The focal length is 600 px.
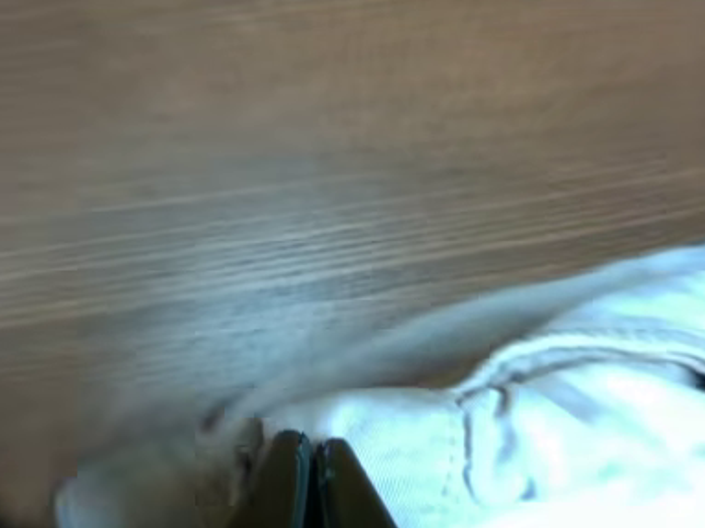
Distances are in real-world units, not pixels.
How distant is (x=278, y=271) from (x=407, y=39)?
0.156 m

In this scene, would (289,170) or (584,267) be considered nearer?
(289,170)

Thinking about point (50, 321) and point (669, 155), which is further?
point (669, 155)

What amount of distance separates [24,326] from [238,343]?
0.089m

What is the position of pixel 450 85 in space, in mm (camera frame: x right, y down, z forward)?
(54, -100, 337)

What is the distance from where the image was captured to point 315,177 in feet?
0.978

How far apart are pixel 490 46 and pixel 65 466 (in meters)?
0.310

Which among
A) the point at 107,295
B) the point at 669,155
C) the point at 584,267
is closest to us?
the point at 107,295

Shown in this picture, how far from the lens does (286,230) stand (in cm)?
28.7

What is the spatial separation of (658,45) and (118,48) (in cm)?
33.4

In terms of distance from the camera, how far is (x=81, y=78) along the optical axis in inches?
10.79

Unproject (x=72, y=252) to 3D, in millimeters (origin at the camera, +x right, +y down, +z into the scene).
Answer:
(-122, -5, 254)

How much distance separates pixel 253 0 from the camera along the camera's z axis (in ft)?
1.025

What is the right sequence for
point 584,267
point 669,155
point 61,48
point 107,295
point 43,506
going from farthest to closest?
point 669,155
point 584,267
point 61,48
point 107,295
point 43,506

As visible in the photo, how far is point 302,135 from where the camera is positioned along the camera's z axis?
0.302 meters

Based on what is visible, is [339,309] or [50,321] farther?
[339,309]

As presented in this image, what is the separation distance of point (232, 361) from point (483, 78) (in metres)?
0.213

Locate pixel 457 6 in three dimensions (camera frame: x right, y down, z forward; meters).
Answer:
(0.062, -0.152, 0.353)

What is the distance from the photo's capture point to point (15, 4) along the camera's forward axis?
0.896 feet

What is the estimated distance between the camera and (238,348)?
265 millimetres

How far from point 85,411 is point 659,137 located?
35.5 cm

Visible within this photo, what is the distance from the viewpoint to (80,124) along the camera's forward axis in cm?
26.9

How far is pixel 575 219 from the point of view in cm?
33.9
